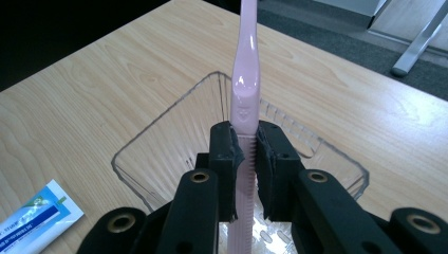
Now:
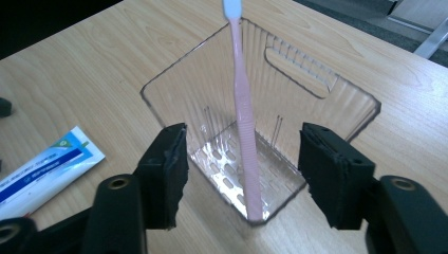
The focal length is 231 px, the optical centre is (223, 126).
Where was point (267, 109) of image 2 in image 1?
hidden
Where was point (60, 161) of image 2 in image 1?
[33, 223]
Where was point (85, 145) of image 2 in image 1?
[61, 201]
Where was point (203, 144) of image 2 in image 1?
hidden
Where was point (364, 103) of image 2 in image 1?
[351, 173]
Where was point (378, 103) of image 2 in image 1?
[366, 172]
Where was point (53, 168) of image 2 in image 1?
[24, 234]
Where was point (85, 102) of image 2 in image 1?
[63, 149]
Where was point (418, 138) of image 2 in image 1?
[411, 172]
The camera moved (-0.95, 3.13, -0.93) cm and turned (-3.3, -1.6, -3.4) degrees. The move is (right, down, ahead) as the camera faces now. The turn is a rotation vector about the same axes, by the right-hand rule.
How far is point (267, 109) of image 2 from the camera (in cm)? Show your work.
Match in image 1: hidden, so can't triangulate
Depth ≈ 20.2 cm
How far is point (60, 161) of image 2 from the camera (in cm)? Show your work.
Match in image 1: (33, 223)
Lens distortion: small
Without the rotation = (33, 223) rotated by (3.3, 1.6, 3.4) degrees = (43, 195)
Disparity in y = 195 - 161 = 34 px
Pixels from centre = 195 - 126 = 69 px
Depth = (focal length · move down - pixels from centre · move ahead) / disparity = (231 · 3.13 - 69 · (-0.93)) / 34 = (723.03 - (-64.17)) / 34 = 787.2 / 34 = 23.2 cm
